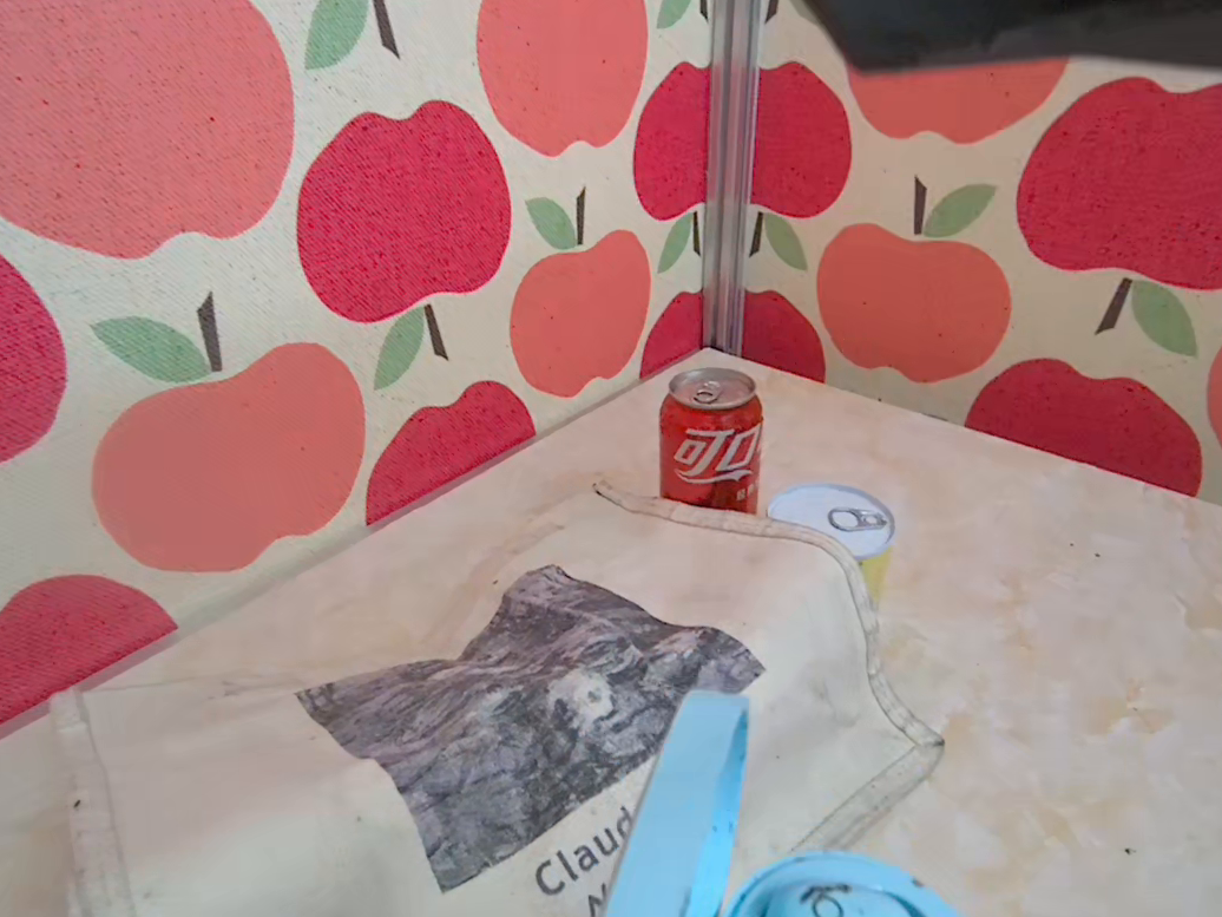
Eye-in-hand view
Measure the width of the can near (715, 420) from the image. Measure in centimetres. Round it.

6 cm

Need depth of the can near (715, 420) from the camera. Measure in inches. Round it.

19 in

